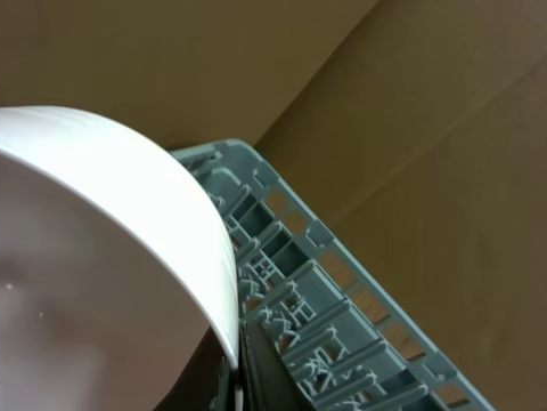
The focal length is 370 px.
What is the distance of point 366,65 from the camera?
1.908 ft

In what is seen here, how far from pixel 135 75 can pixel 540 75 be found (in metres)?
0.493

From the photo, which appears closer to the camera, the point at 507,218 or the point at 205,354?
the point at 205,354

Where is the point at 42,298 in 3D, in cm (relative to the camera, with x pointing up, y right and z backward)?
(-3.4, -8.5, -12.8)

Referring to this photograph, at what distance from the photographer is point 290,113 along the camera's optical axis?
2.124 feet

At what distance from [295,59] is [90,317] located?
1.499ft

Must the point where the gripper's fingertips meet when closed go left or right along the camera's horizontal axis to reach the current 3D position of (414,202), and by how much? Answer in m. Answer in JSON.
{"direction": "right", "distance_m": 0.223}

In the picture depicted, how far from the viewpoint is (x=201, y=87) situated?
0.400 metres

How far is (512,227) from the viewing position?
53.5 cm

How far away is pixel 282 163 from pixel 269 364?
0.615 m

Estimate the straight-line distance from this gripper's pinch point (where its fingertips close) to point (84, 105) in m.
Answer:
0.278

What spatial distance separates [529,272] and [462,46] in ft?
1.043

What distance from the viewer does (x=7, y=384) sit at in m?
0.118

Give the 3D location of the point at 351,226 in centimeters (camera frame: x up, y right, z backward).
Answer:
(-3.5, 12.9, -64.1)

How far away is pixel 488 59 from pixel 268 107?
0.982 ft

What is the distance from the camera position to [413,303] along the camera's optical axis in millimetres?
612

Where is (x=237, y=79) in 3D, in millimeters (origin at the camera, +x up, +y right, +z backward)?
(152, -44, -442)

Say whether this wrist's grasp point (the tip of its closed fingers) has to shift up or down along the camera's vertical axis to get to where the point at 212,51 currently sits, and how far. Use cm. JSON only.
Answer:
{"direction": "up", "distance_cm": 18.7}

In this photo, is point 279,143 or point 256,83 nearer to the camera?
point 256,83

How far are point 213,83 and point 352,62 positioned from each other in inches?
10.75

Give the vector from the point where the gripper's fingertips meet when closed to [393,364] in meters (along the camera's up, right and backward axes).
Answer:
(-0.139, 0.140, -0.322)

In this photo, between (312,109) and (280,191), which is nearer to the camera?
(280,191)

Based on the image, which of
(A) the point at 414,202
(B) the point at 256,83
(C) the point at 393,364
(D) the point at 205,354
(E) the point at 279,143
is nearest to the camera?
(D) the point at 205,354

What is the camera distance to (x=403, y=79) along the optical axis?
0.565 meters

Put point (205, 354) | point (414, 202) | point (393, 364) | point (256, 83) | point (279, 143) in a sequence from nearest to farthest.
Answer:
point (205, 354)
point (393, 364)
point (256, 83)
point (414, 202)
point (279, 143)

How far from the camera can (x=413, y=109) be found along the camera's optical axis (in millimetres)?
568

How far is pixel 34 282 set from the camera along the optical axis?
0.414 ft
